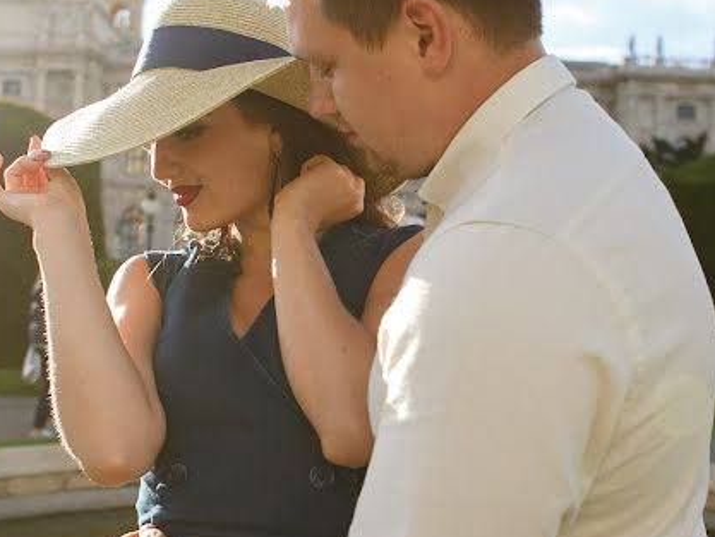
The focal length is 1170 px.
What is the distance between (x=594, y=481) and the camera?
3.36 ft

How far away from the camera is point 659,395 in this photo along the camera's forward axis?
1.02 metres

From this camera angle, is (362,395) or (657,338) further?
(362,395)

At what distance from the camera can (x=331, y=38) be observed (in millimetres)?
1141

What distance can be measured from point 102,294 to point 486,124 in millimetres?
539

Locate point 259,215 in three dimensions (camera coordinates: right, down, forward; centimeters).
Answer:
(-13, -7, 155)

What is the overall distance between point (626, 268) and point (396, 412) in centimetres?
24

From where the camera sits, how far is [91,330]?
4.54 ft

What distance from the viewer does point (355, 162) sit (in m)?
1.53

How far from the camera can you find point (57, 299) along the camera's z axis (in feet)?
4.55

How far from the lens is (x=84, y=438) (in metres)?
1.39

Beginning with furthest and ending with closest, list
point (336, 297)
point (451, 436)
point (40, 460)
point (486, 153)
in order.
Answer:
point (40, 460) > point (336, 297) > point (486, 153) > point (451, 436)

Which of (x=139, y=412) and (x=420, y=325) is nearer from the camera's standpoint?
(x=420, y=325)

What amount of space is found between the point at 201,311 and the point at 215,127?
239 mm

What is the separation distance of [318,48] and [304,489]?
536 mm

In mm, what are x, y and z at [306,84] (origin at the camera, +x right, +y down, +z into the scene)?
(-64, -230, 1471)

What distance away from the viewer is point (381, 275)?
56.7 inches

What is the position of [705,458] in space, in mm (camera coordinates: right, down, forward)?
(345, 189, 1153)

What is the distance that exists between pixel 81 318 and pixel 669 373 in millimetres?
698

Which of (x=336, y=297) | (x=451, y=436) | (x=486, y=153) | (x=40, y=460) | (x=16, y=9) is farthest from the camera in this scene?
(x=16, y=9)

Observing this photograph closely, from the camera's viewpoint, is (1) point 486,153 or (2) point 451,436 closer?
(2) point 451,436

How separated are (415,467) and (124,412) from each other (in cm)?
59

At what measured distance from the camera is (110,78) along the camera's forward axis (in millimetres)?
54289
